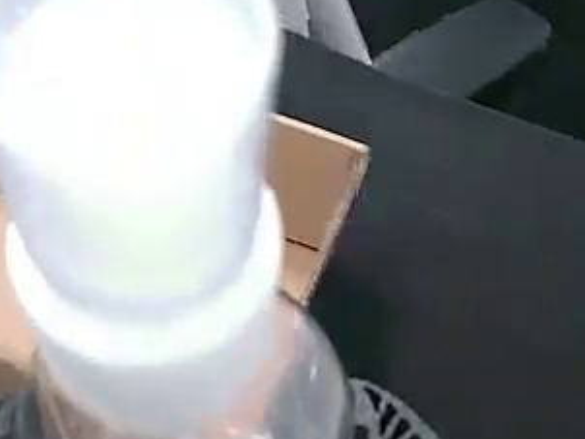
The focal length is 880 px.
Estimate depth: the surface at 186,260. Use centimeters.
7.4 centimeters

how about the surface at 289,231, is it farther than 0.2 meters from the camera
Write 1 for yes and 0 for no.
1

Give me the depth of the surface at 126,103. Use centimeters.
6.7 centimeters

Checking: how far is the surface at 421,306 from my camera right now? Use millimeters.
324 millimeters

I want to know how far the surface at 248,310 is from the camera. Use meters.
0.085 meters

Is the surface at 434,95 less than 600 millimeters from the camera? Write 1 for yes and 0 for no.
1

